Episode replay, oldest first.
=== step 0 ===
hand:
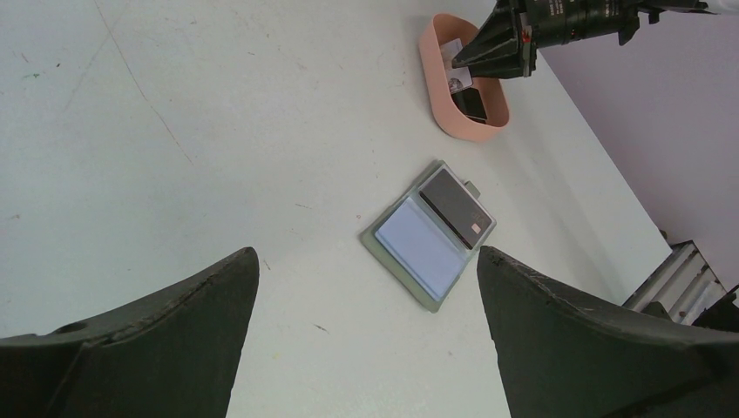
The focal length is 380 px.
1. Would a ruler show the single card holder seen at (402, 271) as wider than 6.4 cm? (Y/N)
Y
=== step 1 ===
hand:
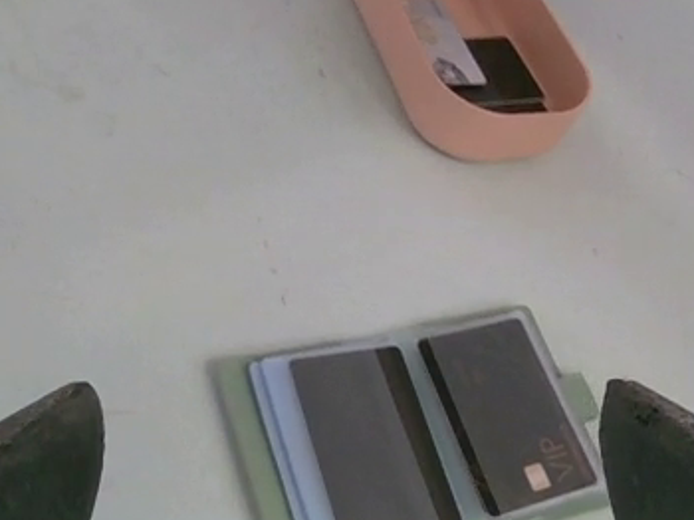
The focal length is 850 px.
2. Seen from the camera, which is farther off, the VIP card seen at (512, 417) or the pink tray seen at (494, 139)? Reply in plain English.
Measured from the camera, the farther of the VIP card seen at (512, 417) and the pink tray seen at (494, 139) is the pink tray.
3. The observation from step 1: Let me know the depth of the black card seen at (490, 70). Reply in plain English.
The distance between the lens and the black card seen at (490, 70) is 51.5 cm.
